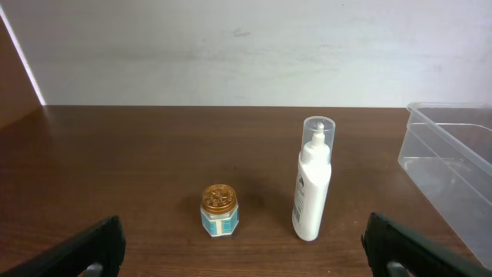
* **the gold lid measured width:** 38 millimetres
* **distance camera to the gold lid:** 273 millimetres
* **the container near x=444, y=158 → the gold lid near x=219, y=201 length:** 286 millimetres
